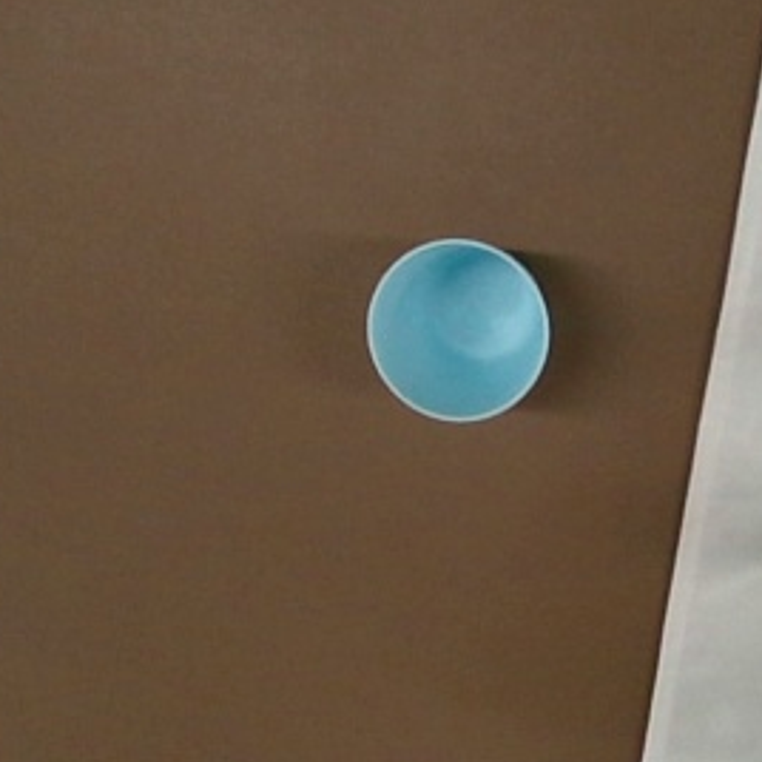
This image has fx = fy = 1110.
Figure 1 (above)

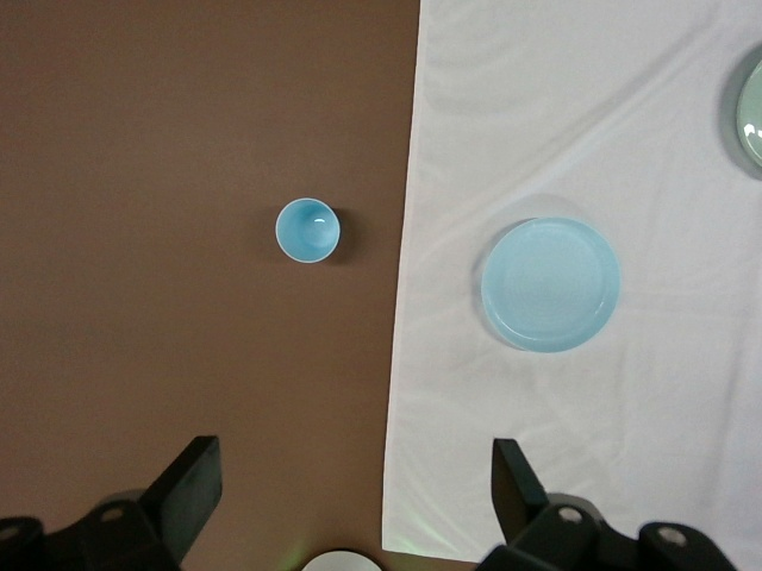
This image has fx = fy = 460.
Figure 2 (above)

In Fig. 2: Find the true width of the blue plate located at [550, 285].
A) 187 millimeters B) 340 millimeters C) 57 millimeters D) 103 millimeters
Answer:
A) 187 millimeters
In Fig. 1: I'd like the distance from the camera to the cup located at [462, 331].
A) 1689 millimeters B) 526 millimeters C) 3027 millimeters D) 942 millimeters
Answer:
B) 526 millimeters
